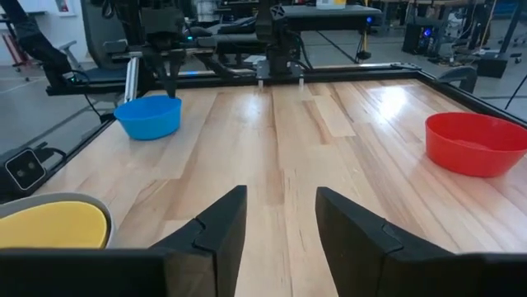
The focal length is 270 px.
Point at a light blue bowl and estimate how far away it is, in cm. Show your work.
Pixel: (143, 122)
Edge pixels: (120, 123), (180, 112)
Size in pixels = sqrt((180 - 120)^2 + (123 - 112)^2) = 61 px
Physical size ≈ 10.2 cm
Distance from the camera = focal length * physical size / size in pixels = 270 * 10.2 / 61 = 45.1 cm
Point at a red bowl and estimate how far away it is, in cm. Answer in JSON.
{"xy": [489, 141], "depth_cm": 38.0}
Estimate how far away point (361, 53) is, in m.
1.248
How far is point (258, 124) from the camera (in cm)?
50.7
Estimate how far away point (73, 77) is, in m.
0.750
